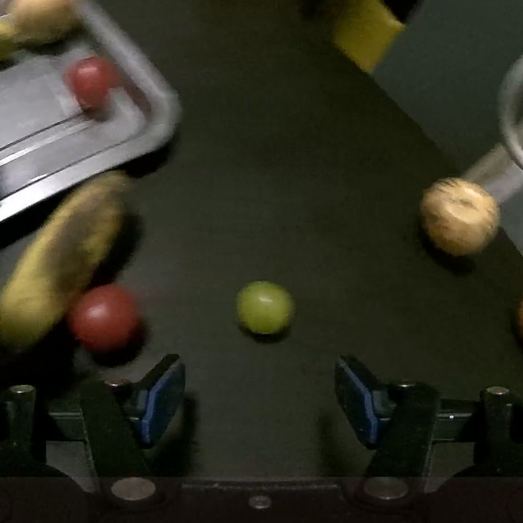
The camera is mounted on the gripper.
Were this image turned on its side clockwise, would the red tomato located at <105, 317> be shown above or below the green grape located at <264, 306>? above
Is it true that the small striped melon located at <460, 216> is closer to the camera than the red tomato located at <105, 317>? no
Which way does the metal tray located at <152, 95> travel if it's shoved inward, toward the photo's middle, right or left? right
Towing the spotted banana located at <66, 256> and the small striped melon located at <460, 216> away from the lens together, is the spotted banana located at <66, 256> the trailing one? yes
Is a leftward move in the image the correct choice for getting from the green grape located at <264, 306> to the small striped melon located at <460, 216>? no
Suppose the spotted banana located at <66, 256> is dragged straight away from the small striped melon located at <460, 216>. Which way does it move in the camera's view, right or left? left
